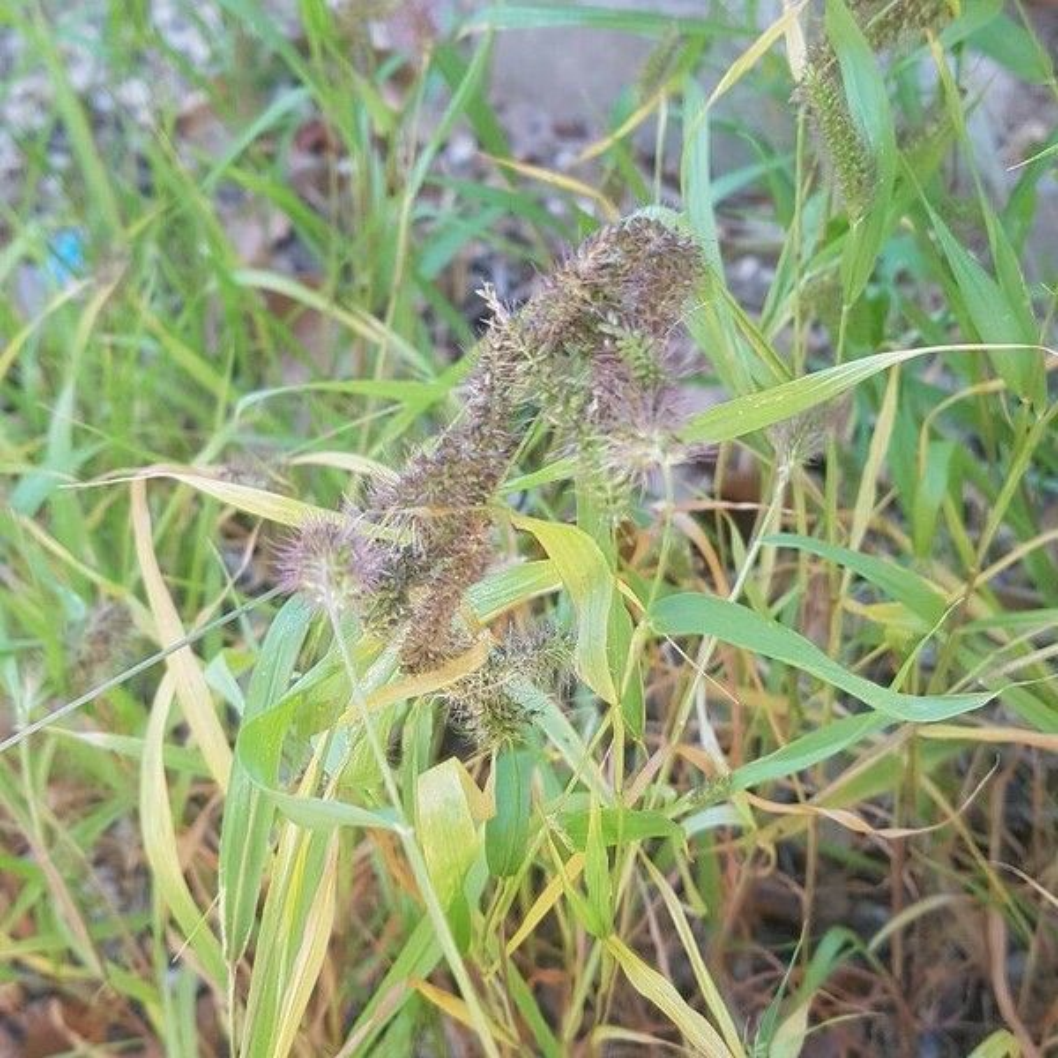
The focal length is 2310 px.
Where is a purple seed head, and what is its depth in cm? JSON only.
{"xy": [328, 563], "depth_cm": 47.9}
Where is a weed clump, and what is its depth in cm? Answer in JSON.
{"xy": [464, 469], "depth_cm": 49.2}
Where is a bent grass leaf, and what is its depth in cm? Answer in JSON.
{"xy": [808, 394], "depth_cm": 53.4}
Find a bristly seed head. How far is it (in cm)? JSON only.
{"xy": [501, 683], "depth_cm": 52.3}
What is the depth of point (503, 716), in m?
0.53
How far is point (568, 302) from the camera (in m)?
0.50
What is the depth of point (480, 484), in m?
0.49
